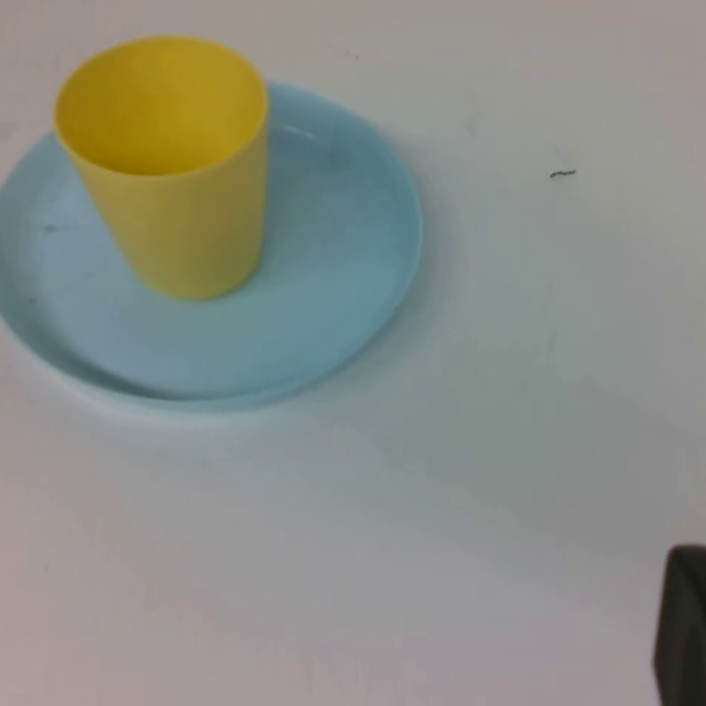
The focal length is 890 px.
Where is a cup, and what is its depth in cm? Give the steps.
Pixel: (162, 118)
Edge pixels: (161, 37), (161, 291)
Apparent size = 291 - 37 = 254 px
Real size: about 10.0 cm
Depth = focal length * real size / apparent size = 890 * 10.0 / 254 = 35.0 cm
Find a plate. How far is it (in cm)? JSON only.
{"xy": [336, 272], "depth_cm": 39.2}
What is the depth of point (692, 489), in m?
0.34
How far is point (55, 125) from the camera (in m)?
0.32
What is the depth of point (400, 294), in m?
0.38
